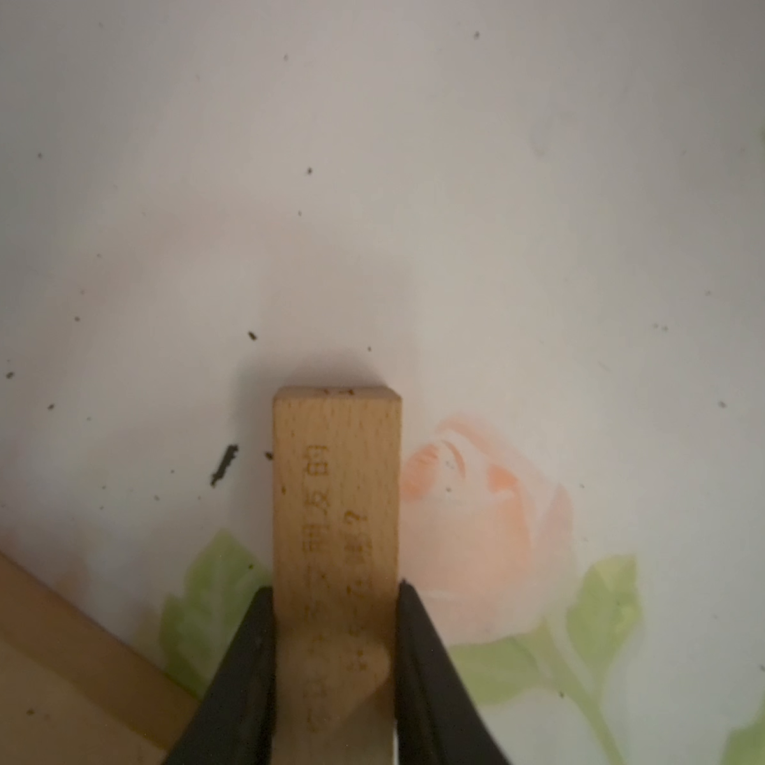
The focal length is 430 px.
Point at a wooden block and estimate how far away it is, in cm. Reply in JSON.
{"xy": [333, 426], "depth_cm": 8.1}
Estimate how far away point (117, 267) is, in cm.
9.1
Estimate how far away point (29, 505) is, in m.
0.095
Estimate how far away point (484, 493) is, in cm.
9.8
